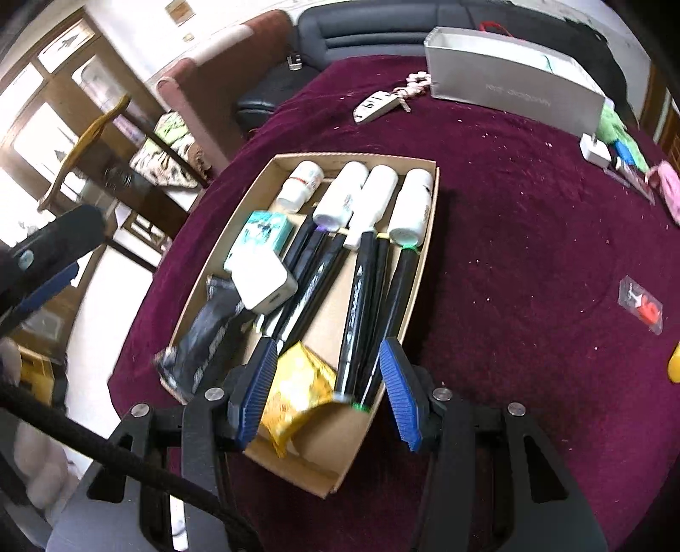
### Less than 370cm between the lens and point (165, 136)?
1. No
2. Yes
2.

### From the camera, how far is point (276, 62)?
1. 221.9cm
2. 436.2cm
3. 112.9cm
3.

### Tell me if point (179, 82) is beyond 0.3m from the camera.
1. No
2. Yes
2.

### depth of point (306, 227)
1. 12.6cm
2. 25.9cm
2.

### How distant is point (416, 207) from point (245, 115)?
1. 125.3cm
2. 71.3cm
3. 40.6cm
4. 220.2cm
1.

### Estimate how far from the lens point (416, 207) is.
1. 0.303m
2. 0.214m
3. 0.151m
2.

